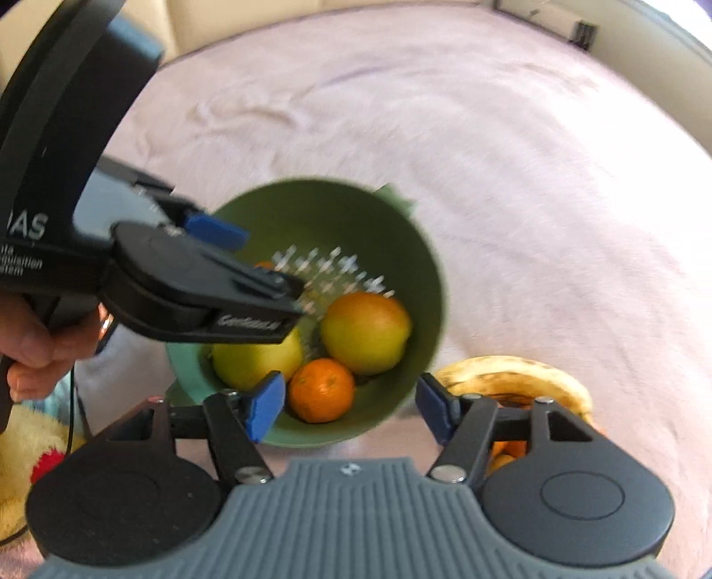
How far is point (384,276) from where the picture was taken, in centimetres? roughly 29 centimetres
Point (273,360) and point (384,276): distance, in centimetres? roughly 12 centimetres
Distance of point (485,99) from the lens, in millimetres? roughly 489 millimetres
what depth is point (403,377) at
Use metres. roughly 0.22 metres
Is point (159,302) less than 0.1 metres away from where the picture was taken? yep
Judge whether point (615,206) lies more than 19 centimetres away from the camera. yep
